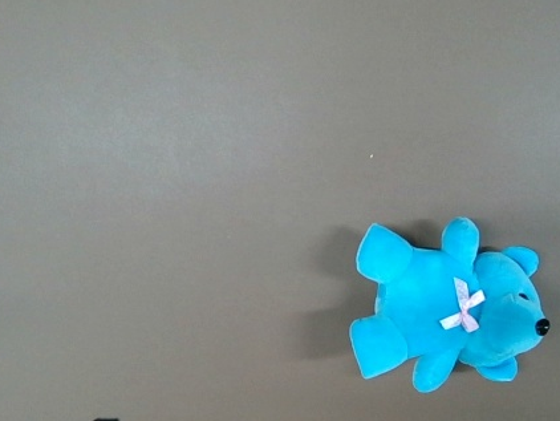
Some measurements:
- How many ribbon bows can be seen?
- One bow
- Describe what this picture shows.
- A bright blue teddy bear with a pale bow on its chest lies on a plain grey-brown surface.
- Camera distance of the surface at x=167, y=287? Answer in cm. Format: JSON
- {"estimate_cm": 55.4}
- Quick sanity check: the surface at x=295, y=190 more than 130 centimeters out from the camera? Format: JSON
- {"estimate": false}
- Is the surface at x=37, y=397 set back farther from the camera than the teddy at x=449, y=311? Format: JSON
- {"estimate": true}
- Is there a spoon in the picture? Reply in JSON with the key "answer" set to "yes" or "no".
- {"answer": "no"}
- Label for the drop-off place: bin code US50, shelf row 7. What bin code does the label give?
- US50
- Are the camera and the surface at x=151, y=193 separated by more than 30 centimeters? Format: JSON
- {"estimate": true}
